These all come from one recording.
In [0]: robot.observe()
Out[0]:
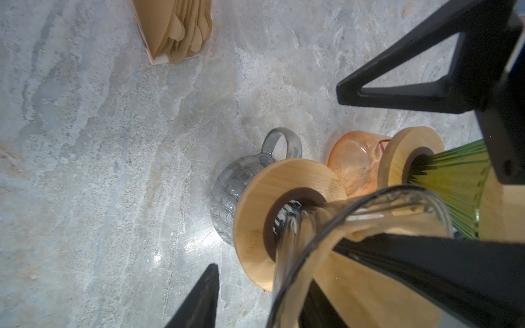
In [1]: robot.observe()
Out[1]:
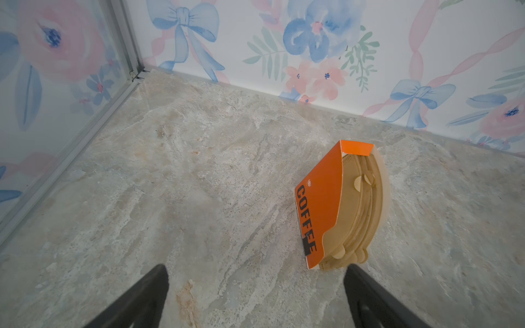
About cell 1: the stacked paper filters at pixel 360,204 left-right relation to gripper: right
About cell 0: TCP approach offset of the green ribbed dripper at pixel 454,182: 6.5 centimeters
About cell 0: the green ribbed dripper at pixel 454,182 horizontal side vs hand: right
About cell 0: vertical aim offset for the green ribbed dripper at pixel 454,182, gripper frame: up: 1.2 centimeters
